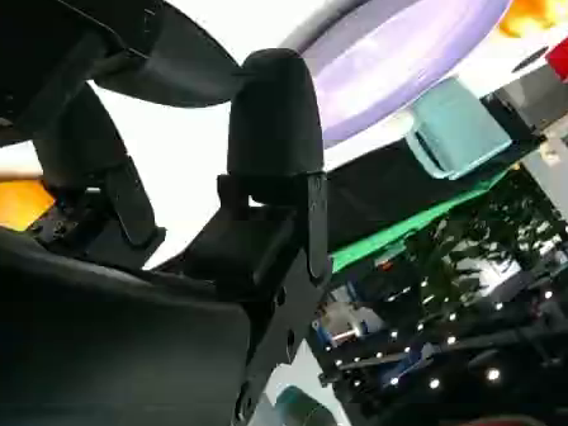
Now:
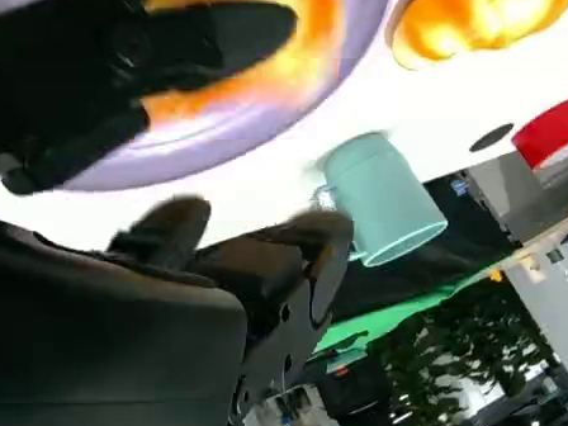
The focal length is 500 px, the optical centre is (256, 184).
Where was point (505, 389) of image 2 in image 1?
[521, 265]
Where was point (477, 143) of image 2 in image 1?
[518, 66]
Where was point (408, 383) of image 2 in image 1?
[432, 270]
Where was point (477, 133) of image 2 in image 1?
[520, 59]
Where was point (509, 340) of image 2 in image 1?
[523, 221]
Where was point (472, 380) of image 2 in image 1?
[490, 261]
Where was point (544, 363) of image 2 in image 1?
[556, 238]
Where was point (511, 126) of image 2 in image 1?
[546, 48]
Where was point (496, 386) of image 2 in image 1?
[513, 263]
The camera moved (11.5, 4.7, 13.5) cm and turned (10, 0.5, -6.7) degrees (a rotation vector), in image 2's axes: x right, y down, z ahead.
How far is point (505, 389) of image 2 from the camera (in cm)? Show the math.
In image 1: (521, 265)
Lens distortion: small
Without the rotation = (521, 265) rotated by (-10, -0.5, 6.7) degrees = (512, 390)
Disparity in x = 512 - 505 = 7 px, too small to triangulate
Depth: about 378.1 cm
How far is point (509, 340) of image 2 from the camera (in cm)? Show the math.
In image 1: (523, 221)
Lens distortion: small
Without the rotation = (523, 221) rotated by (-10, -0.5, 6.7) degrees = (515, 342)
Disparity in x = 515 - 509 = 6 px, too small to triangulate
Depth: about 375.0 cm
